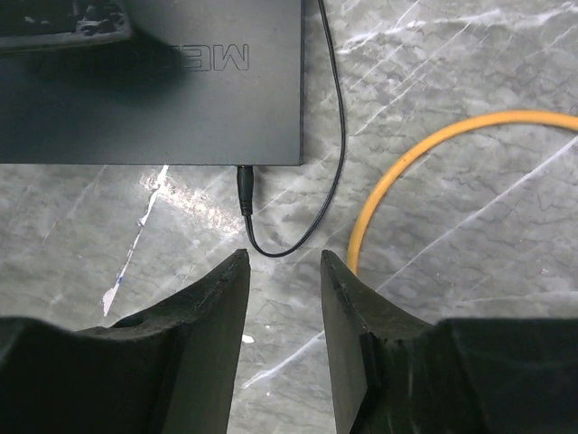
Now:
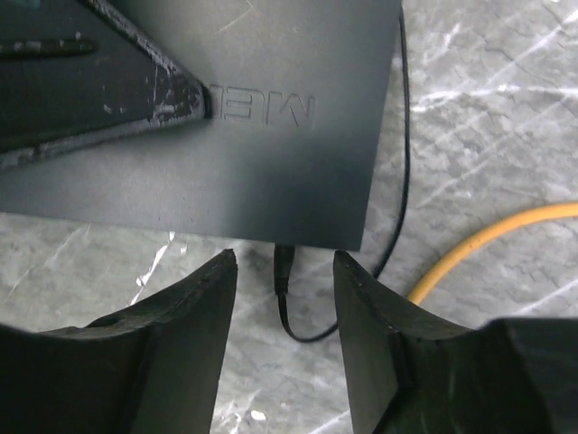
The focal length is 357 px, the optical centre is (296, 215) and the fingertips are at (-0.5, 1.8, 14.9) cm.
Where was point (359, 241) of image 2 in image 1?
[302, 159]
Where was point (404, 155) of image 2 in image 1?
[336, 90]
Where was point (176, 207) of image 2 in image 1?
[154, 144]
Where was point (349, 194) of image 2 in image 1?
[284, 117]
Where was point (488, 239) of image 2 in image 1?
[420, 152]
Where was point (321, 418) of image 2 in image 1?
[302, 338]
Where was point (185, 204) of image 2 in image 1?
[161, 141]
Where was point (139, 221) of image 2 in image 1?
[128, 159]
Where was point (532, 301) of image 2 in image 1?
[475, 209]
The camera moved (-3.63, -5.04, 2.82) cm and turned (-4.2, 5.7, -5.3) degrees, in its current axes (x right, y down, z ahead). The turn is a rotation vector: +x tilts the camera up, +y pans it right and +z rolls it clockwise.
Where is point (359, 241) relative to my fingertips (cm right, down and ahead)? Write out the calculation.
Match in image 1: (302, 159)
Lens distortion: small
Without the rotation = (302, 159) rotated by (4.2, -5.7, 5.3) degrees = (273, 131)
Disparity in y = 131 − 241 = -110 px
Pixels from centre = 131 − 215 = -84 px
Depth = (focal length × move down − pixels from centre × move ahead) / disparity = (357 × (-5.04) − (-84) × 2.82) / (-110) = (-1799.28 − (-236.88)) / (-110) = -1562.4 / (-110) = 14.2 cm
Right of the camera = (x − centre x) × depth / focal length = (359 − 296) × 14.2 / 357 = 2.5 cm
Down from the camera = (y − centre y) × depth / focal length = (241 − 215) × 14.2 / 357 = 1.0 cm
Offset = (right, down, depth) − fingertips = (2.5, 1.0, 14.2) − (-0.5, 1.8, 14.9) = (3.0, -0.8, -0.7) cm
Would closing now pinch that exact spot? maybe
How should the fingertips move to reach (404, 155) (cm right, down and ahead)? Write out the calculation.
Match in image 1: (336, 90)
Lens distortion: small
Without the rotation = (336, 90) rotated by (4.2, -5.7, 5.3) degrees = (314, 64)
Disparity in y = 64 − 155 = -91 px
Pixels from centre = 64 − 215 = -151 px
Depth = (focal length × move down − pixels from centre × move ahead) / disparity = (357 × (-5.04) − (-151) × 2.82) / (-91) = (-1799.28 − (-425.82)) / (-91) = -1373.46 / (-91) = 15.1 cm
Right of the camera = (x − centre x) × depth / focal length = (404 − 296) × 15.1 / 357 = 4.6 cm
Down from the camera = (y − centre y) × depth / focal length = (155 − 215) × 15.1 / 357 = -2.5 cm
Offset = (right, down, depth) − fingertips = (4.6, -2.5, 15.1) − (-0.5, 1.8, 14.9) = (5.1, -4.3, 0.2) cm
Would closing now pinch that exact spot? no
